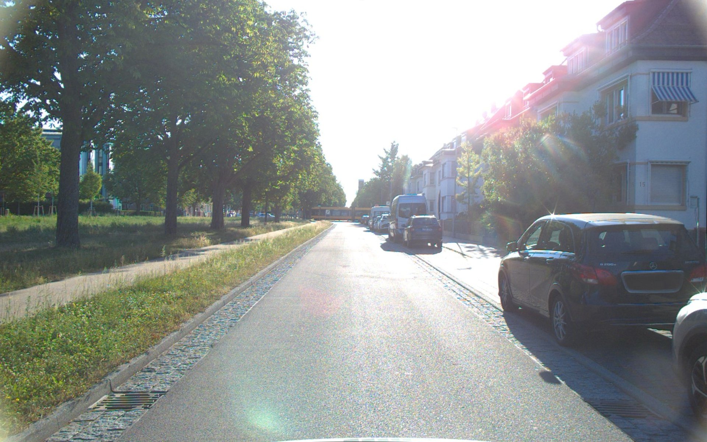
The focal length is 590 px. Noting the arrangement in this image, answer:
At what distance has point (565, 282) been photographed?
22.9ft

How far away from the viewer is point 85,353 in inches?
235

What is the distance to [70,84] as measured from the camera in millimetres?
16309

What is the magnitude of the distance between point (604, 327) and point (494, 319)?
2.20 meters

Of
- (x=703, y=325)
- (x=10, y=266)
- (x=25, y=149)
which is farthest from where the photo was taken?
(x=25, y=149)

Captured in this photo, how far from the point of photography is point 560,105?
1054 inches

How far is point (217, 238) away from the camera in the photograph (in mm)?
29754

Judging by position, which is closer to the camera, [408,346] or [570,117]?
[408,346]

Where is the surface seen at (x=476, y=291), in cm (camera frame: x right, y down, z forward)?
(248, 149, 1257)

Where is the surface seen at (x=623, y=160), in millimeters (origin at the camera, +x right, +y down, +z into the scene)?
(9825, -2009, 22147)

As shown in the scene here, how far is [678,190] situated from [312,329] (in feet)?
59.6

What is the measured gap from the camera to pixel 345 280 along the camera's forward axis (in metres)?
14.0

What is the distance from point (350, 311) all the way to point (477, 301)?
3.09 m

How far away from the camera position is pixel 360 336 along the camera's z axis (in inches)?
293

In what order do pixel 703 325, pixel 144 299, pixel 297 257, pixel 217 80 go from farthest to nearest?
pixel 297 257
pixel 217 80
pixel 144 299
pixel 703 325

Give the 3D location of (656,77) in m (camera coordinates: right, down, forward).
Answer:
(10.54, -4.72, 21.06)

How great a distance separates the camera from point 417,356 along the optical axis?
642 centimetres

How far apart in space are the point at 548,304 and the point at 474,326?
1136mm

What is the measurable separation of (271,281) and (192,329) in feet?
19.0

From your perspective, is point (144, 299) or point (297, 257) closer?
point (144, 299)

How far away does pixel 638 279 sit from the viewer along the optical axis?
657 centimetres

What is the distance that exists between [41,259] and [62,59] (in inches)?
219

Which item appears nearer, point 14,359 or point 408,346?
point 14,359
